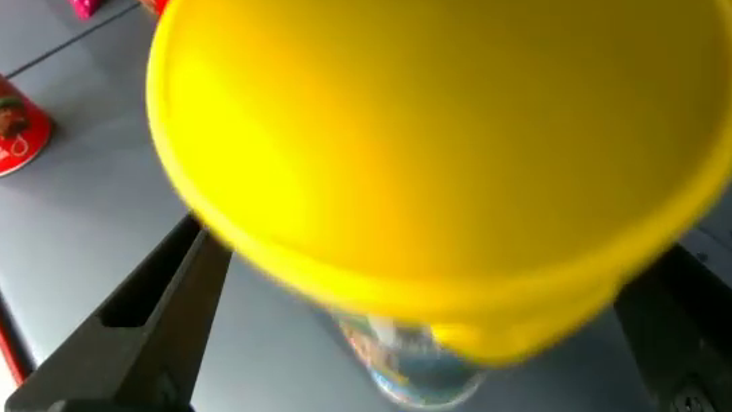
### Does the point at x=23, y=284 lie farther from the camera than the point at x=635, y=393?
yes

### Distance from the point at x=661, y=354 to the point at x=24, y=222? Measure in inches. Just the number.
14

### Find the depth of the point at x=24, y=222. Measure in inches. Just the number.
12

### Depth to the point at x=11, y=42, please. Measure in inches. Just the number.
16

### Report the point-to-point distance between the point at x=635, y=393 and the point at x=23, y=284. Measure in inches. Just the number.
14

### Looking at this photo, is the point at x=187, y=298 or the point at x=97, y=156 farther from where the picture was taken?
point at x=97, y=156

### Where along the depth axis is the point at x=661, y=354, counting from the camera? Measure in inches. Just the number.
3

